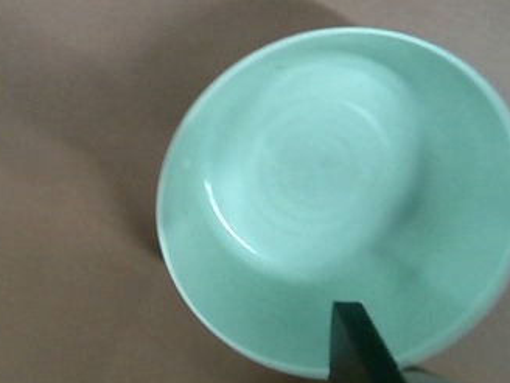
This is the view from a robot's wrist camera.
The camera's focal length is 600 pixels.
fingertips → the bowl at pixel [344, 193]:
9.6 cm
